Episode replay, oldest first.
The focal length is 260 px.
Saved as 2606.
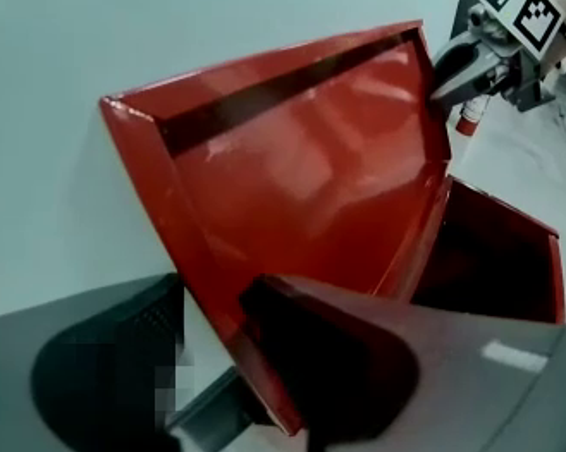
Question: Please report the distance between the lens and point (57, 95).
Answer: Point (57, 95) has a depth from the camera of 1.9 inches.

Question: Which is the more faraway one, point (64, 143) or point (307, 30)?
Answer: Comparing point (64, 143) with point (307, 30), the object at greater depth is point (307, 30).

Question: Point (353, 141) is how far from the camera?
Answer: In this image, the depth of point (353, 141) is roughly 6.2 inches.

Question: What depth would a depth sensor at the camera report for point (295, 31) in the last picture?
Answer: Point (295, 31) in the last picture lies at roughly 4.5 inches from the camera.

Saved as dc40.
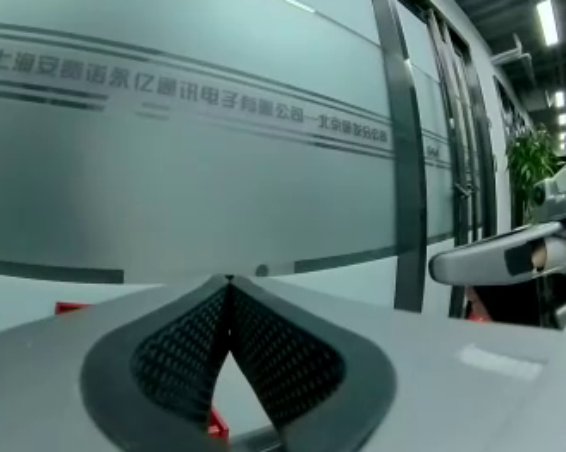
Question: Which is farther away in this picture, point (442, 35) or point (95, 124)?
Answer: Measured from the camera, the farther of point (442, 35) and point (95, 124) is point (442, 35).

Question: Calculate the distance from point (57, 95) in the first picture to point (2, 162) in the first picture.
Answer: Point (2, 162) in the first picture lies at a distance from point (57, 95) in the first picture of about 1.0 inches.

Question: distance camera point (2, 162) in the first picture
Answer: The z-distance from the camera to point (2, 162) in the first picture is 1.8 inches.

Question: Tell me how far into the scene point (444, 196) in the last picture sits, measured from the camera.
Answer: Seen from the camera, point (444, 196) in the last picture lies at a depth of 62.2 inches.

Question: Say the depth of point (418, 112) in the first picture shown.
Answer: The depth at point (418, 112) in the first picture shown is 10.5 inches.

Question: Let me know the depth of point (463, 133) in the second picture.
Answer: Seen from the camera, point (463, 133) in the second picture lies at a depth of 66.3 inches.

